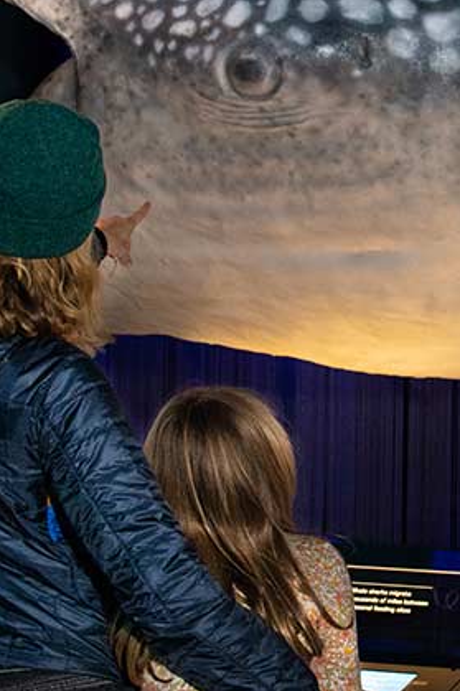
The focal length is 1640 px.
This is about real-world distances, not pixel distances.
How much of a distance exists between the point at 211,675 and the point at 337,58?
0.87 m

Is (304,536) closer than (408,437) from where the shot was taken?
Yes

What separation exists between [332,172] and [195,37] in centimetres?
24

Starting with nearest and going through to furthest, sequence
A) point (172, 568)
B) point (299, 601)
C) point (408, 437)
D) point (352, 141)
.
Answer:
1. point (172, 568)
2. point (299, 601)
3. point (352, 141)
4. point (408, 437)

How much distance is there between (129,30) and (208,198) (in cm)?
24

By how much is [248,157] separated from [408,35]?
25 cm

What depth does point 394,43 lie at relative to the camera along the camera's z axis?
2003 mm

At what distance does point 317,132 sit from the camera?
2033mm

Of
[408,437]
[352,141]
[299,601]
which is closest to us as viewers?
[299,601]

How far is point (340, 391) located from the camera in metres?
5.33

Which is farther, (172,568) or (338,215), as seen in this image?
(338,215)

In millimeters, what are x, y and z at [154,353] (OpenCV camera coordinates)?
(-251, 27, 5465)

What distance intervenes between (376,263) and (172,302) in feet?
1.05

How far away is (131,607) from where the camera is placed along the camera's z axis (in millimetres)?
1449

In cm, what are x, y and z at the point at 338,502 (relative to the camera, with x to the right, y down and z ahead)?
(36, 51, 541)

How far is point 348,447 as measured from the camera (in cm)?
535

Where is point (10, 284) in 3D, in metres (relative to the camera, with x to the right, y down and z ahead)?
(-0.20, -0.06, 1.52)

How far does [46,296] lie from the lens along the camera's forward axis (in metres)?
1.52

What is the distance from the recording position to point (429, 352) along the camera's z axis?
7.51 ft

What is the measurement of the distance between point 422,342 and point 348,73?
1.42 ft

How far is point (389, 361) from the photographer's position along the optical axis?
2.34 meters

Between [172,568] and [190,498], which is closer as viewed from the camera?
[172,568]

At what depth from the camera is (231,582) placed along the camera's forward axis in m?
1.70
